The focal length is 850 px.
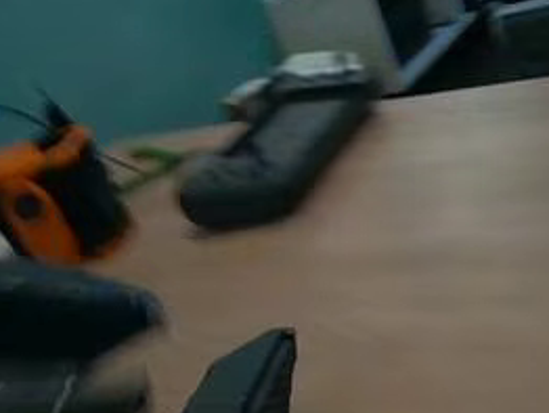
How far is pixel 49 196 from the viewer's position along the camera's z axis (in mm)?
604

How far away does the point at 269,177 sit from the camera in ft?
1.865

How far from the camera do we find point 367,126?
0.661m

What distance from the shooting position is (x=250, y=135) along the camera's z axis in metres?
0.651

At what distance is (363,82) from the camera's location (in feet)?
2.222

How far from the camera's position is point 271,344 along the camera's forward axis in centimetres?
10.0
